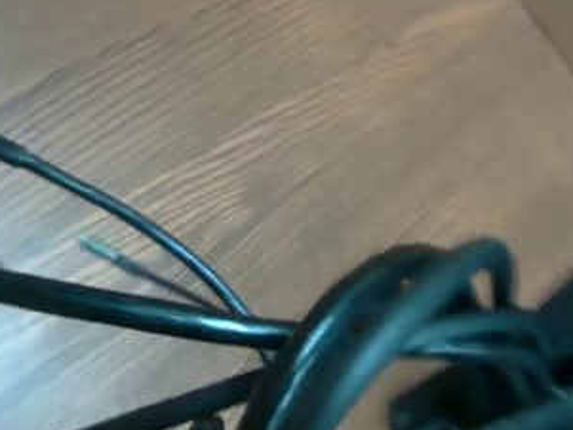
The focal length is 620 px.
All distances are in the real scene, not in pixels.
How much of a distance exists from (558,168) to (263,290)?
0.447m

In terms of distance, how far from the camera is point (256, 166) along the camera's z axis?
0.563 meters

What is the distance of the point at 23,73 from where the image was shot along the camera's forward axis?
489 mm

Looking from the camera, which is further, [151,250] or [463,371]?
[151,250]

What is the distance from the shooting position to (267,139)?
0.580 metres

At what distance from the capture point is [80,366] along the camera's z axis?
43.5 centimetres

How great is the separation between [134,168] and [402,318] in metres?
0.446

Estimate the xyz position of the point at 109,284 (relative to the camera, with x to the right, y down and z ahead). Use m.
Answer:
(-0.135, 0.053, 0.465)

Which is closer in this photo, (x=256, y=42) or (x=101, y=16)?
(x=101, y=16)

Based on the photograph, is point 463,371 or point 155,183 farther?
point 155,183

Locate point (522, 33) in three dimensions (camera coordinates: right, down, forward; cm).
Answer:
(31.1, -24.0, 83.4)

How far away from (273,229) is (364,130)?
164mm

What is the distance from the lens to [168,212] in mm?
507

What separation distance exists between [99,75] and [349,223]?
261 mm

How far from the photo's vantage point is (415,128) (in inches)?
26.65

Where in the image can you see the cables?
[132,311]

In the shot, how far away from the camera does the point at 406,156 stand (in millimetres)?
655

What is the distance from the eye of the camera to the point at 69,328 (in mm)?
440
